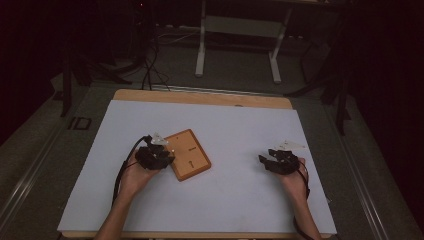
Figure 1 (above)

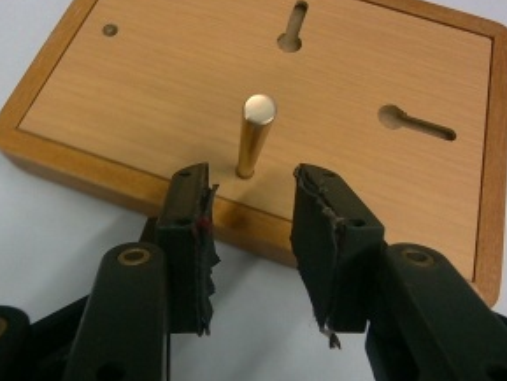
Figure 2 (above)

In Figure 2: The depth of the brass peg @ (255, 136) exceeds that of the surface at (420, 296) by 4.1 cm.
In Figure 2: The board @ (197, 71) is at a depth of 14.9 cm.
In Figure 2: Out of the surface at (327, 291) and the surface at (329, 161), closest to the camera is the surface at (327, 291).
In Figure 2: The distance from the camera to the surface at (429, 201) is 14.1 cm.
